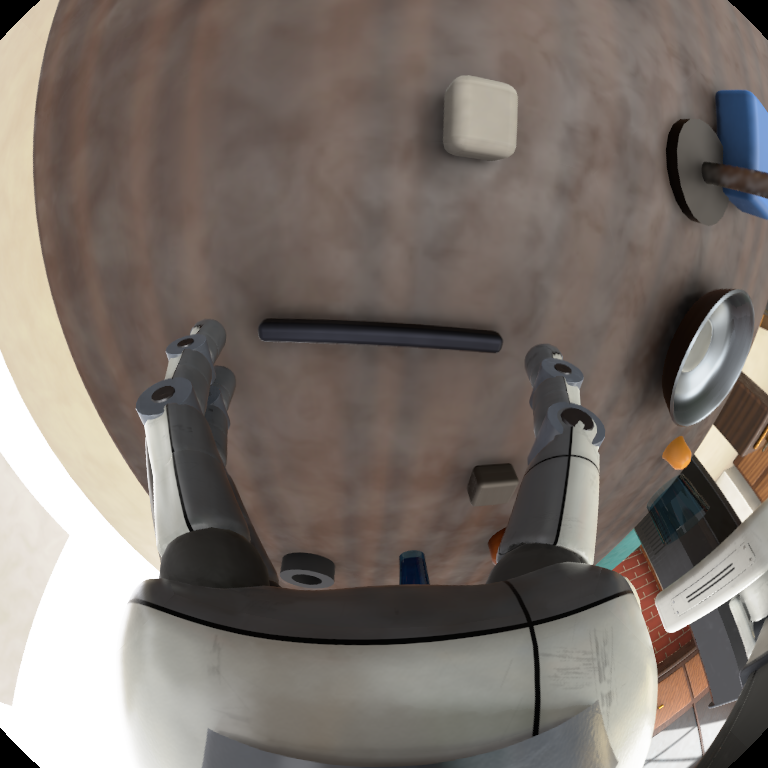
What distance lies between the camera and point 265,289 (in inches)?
5.78

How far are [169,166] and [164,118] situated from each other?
0.096 ft

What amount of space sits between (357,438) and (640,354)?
217 millimetres

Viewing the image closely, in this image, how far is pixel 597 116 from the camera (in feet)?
0.301

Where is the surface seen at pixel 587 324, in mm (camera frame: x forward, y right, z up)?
(162, 126, 37)

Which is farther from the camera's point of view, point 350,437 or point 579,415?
point 350,437

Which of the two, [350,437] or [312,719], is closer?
[312,719]

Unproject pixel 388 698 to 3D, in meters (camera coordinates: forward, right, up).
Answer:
(0.018, 0.000, -0.029)

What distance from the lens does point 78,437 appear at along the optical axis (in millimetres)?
1298

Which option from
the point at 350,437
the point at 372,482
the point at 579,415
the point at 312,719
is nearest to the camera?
the point at 312,719

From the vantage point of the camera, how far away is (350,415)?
194 mm

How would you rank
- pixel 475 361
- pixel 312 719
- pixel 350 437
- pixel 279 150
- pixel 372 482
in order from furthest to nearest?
pixel 372 482
pixel 350 437
pixel 475 361
pixel 279 150
pixel 312 719

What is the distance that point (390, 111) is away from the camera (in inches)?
3.97

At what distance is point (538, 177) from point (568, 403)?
11.4 centimetres

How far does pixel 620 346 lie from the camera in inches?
6.71

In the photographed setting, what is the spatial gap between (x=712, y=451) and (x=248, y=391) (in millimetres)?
3560

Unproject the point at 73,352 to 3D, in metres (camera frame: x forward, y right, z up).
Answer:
(0.156, -0.244, 0.025)

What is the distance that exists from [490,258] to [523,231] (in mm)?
23

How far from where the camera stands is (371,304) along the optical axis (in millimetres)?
154

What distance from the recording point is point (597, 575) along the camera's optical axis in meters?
0.032

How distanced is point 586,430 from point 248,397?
180 mm

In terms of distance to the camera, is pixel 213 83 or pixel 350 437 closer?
pixel 213 83

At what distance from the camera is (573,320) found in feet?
0.526
